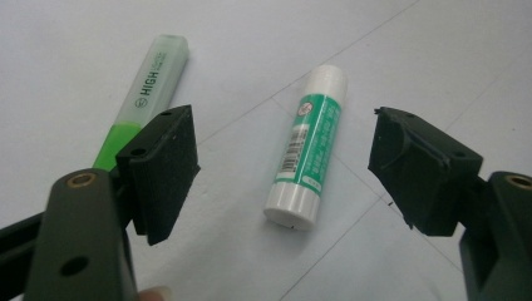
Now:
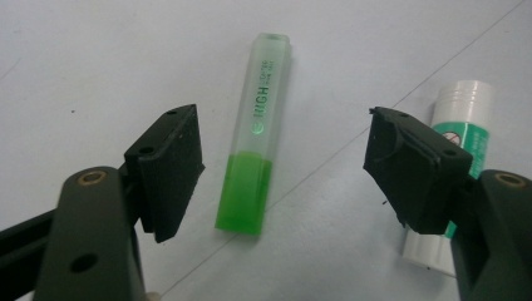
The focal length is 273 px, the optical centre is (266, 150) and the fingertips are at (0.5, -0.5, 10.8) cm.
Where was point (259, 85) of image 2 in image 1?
[150, 71]
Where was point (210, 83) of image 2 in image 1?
[112, 75]
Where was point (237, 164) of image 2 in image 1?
[115, 132]
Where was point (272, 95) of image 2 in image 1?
[161, 78]
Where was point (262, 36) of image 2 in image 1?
[162, 36]
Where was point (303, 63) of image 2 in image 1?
[199, 62]
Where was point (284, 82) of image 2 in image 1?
[176, 71]
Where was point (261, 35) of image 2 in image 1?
[161, 36]
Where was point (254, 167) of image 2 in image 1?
[131, 133]
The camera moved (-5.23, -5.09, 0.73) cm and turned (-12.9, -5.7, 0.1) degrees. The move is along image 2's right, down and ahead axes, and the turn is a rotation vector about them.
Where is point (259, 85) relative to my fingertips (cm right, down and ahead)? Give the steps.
In image 1: (150, 71)
Lens distortion: small
With the camera's turn undone = (150, 71) rotated by (12.9, 5.7, -0.1) degrees = (171, 3)
Disparity in x = 171 − 259 = -88 px
Pixels from centre = 171 − 266 = -95 px
Depth = (focal length × move right − pixels from centre × move ahead) ÷ disparity = (273 × (-5.23) − (-95) × 0.73) ÷ (-88) = (-1427.79 − (-69.35)) ÷ (-88) = -1358.44 ÷ (-88) = 15.4 cm
Right of the camera = (x − centre x) × depth ÷ focal length = (259 − 266) × 15.4 ÷ 273 = -0.4 cm
Down from the camera = (y − centre y) × depth ÷ focal length = (85 − 150) × 15.4 ÷ 273 = -3.7 cm
Offset = (right, down, depth) − fingertips = (-0.4, -3.7, 15.4) − (0.5, -0.5, 10.8) = (-0.9, -3.2, 4.6) cm
Would closing now pinch that exact spot? no
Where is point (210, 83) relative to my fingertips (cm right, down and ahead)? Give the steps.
In image 1: (112, 75)
Lens distortion: small
With the camera's turn undone = (112, 75) rotated by (12.9, 5.7, -0.1) degrees = (134, 10)
Disparity in x = 134 − 210 = -76 px
Pixels from centre = 134 − 266 = -132 px
Depth = (focal length × move right − pixels from centre × move ahead) ÷ disparity = (273 × (-5.23) − (-132) × 0.73) ÷ (-76) = (-1427.79 − (-96.36)) ÷ (-76) = -1331.43 ÷ (-76) = 17.5 cm
Right of the camera = (x − centre x) × depth ÷ focal length = (210 − 266) × 17.5 ÷ 273 = -3.6 cm
Down from the camera = (y − centre y) × depth ÷ focal length = (83 − 150) × 17.5 ÷ 273 = -4.3 cm
Offset = (right, down, depth) − fingertips = (-3.6, -4.3, 17.5) − (0.5, -0.5, 10.8) = (-4.1, -3.8, 6.7) cm
Would closing now pinch that exact spot? no
